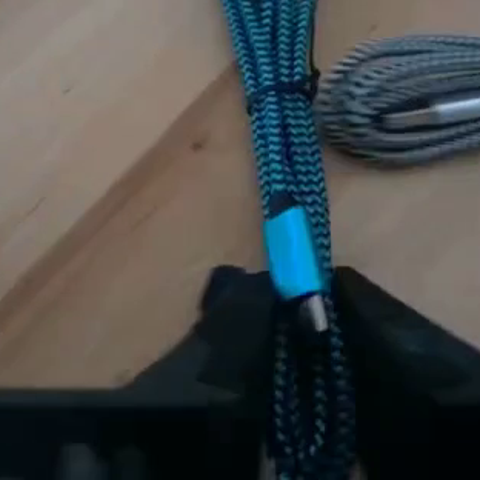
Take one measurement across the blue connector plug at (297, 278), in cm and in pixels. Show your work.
Physical span ≈ 2.5 cm
Opposite edges: (278, 206), (310, 324)
Span in pixels = √((310 − 278)² + (324 − 206)²) = 122 px
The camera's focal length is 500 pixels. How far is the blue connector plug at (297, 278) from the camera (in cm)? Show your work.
Depth = focal length × physical span / span in pixels = 500 × 2.5 / 122 = 10.2 cm
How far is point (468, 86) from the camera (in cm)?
12.1
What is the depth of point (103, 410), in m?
0.03
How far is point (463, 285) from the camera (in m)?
0.10
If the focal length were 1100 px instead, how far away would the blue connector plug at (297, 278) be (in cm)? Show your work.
Depth = focal length × physical span / span in pixels = 1100 × 2.5 / 122 = 22.5 cm
